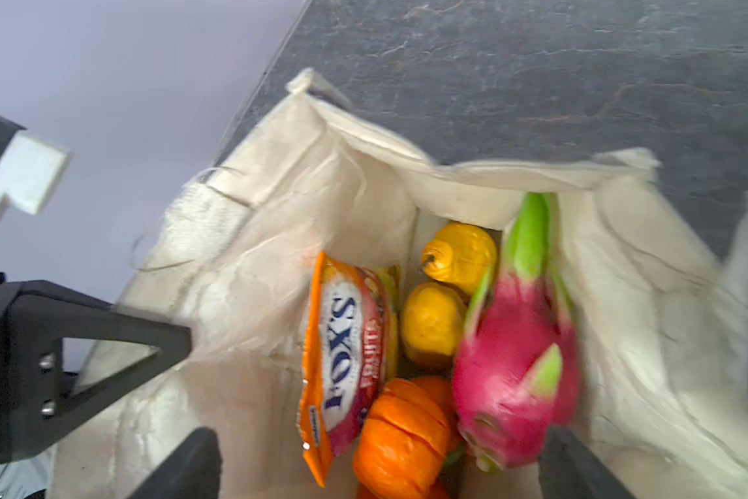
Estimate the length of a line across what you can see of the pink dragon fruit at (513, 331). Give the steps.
Actual size: about 7.3 cm
Opposite edges: (462, 339), (573, 323)
Size in pixels = sqrt((573 - 462)^2 + (339 - 323)^2) = 112 px
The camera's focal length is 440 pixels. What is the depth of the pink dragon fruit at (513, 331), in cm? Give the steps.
Distance = focal length * actual size / size in pixels = 440 * 7.3 / 112 = 28.7 cm
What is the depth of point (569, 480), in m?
0.08
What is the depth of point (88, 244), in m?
0.61
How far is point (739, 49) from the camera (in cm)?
41.7
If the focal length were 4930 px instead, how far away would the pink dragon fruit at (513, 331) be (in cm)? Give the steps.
Distance = focal length * actual size / size in pixels = 4930 * 7.3 / 112 = 321.3 cm
